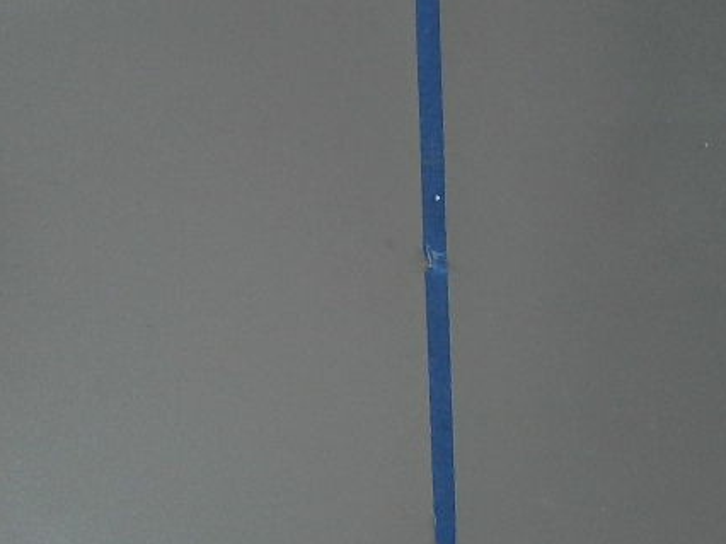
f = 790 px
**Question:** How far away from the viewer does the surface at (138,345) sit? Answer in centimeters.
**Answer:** 35.3 centimeters

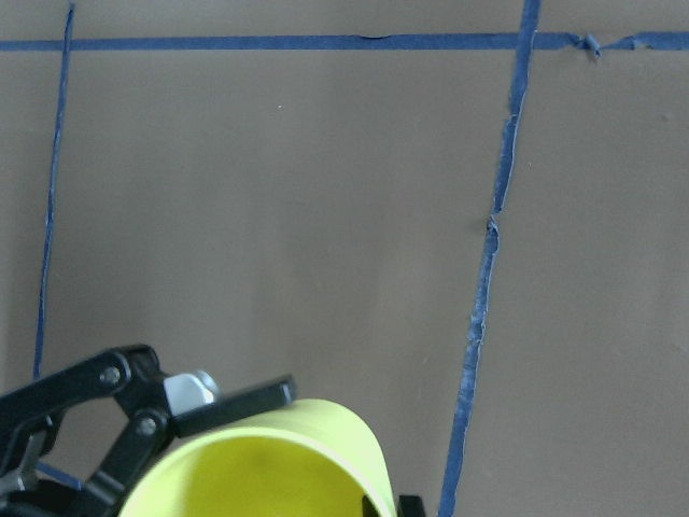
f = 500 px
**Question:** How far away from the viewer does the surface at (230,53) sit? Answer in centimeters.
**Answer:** 38.2 centimeters

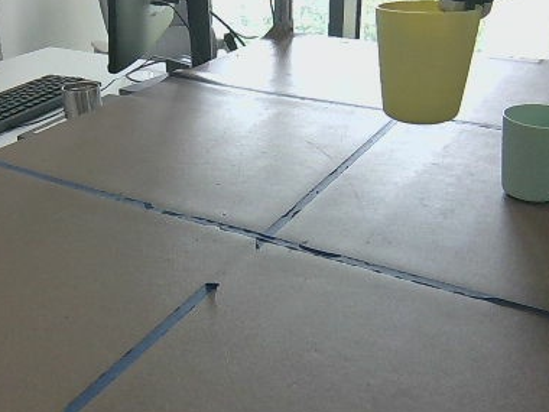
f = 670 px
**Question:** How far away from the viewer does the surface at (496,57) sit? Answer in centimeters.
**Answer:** 121.9 centimeters

